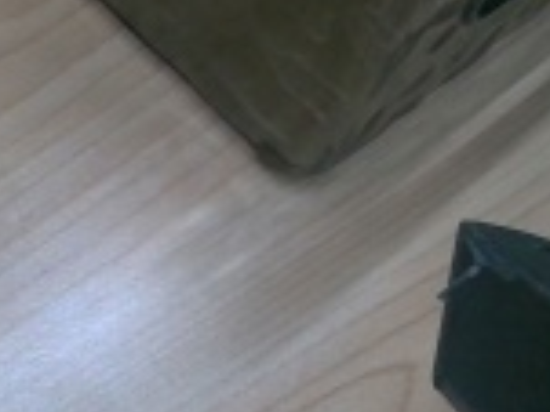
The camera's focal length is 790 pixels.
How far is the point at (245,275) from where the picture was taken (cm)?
16.9

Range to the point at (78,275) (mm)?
159

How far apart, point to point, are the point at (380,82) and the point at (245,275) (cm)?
4.7

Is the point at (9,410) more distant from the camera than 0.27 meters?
No

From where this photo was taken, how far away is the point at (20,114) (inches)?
6.9

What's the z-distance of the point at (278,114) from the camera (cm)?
17.2

